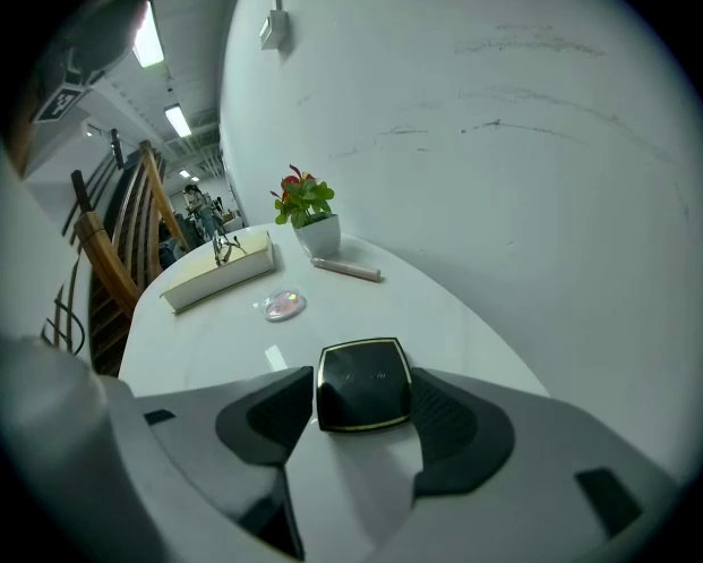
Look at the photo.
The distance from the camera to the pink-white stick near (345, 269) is 24.9 centimeters.
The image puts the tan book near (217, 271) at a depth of 25.0 centimeters.
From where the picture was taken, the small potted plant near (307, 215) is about 25.1 centimeters away.
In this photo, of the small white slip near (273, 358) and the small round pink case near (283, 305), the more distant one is the small round pink case.
